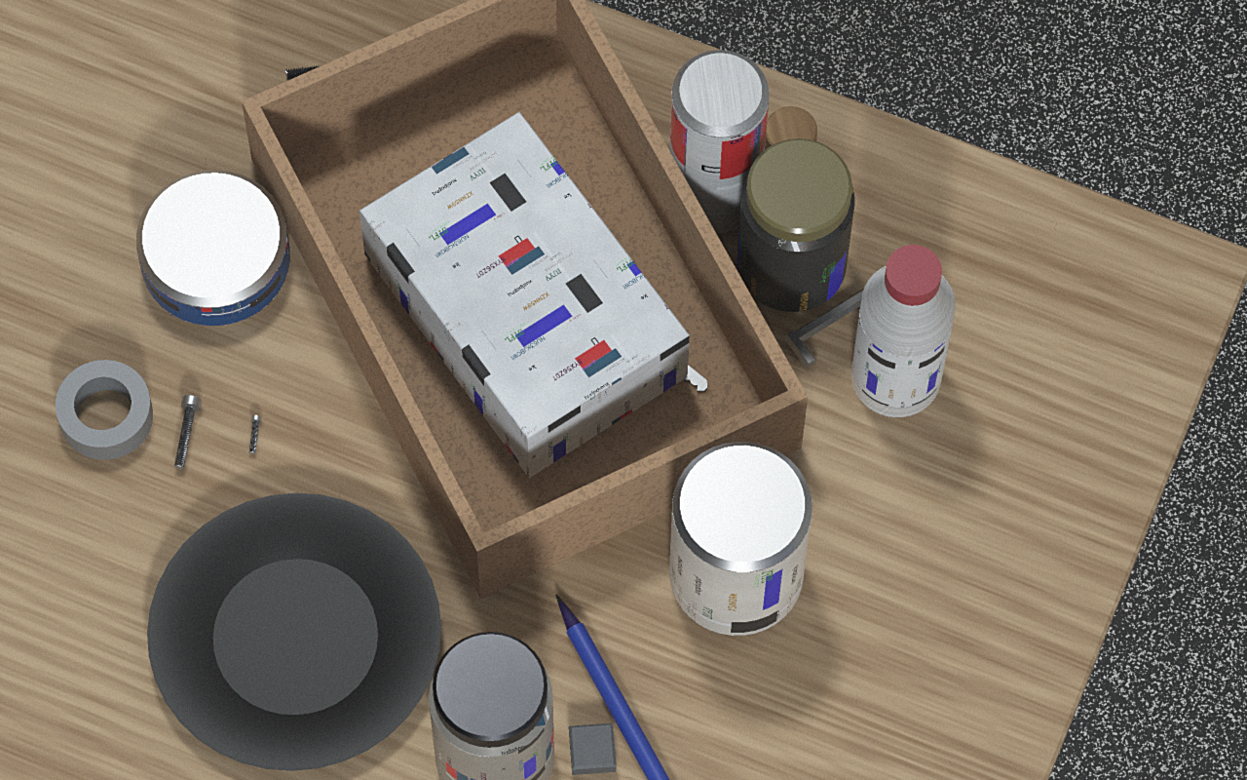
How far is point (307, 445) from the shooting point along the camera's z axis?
7.812 feet

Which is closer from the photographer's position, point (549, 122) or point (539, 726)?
point (539, 726)

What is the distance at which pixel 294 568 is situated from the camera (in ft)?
7.705

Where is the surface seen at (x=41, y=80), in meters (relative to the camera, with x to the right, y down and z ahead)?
(-0.337, -0.179, 2.467)

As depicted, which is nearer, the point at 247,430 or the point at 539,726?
the point at 539,726

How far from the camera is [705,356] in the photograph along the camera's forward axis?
7.874 feet

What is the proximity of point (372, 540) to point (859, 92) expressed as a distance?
1.021 metres

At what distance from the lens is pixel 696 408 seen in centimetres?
238.8

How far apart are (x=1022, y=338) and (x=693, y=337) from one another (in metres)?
0.186

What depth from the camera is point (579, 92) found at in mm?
2463

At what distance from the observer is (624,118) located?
7.883ft

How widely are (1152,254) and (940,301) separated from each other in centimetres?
19.6

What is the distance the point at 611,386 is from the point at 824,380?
140mm

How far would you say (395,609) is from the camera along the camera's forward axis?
2334mm

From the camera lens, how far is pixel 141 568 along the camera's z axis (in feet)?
7.717

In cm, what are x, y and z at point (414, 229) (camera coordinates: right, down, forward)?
(-11.6, -8.9, 235.9)
